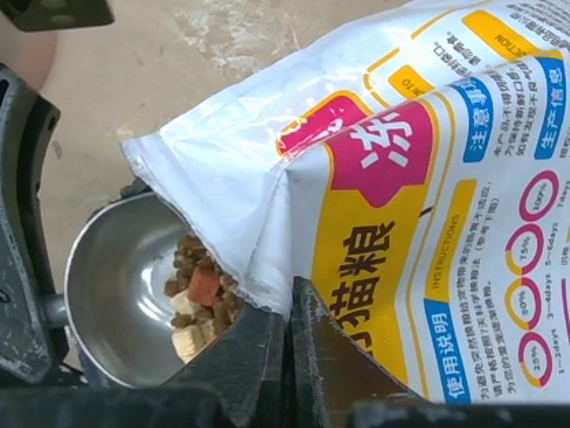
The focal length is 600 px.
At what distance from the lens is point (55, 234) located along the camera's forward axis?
0.444 metres

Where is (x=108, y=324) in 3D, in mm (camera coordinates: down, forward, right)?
(47, 250, -74)

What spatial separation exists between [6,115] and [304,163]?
0.141 metres

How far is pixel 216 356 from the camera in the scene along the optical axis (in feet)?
0.304

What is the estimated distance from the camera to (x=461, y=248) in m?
0.187

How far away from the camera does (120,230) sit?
24.5 cm

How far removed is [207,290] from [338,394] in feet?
0.570

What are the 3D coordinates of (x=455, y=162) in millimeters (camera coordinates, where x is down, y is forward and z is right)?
(-15, 174, 50)

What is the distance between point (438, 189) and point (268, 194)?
2.19 inches

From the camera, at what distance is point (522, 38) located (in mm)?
201

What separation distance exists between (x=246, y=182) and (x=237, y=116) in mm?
35

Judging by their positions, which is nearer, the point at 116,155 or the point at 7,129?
the point at 7,129

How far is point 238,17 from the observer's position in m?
0.436

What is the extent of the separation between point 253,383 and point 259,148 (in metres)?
0.096

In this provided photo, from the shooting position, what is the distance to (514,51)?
0.197m

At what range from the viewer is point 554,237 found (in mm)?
206

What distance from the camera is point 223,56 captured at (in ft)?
1.426

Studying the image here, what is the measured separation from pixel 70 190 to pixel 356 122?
326 mm

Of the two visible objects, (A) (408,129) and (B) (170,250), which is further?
(B) (170,250)

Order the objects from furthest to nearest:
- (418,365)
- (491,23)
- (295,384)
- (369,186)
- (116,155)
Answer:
(116,155) > (491,23) > (418,365) > (369,186) > (295,384)

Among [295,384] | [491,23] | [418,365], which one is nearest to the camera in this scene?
[295,384]

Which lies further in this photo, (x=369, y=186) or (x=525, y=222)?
(x=525, y=222)

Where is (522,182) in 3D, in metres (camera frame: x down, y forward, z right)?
(-0.010, 0.192, 0.077)
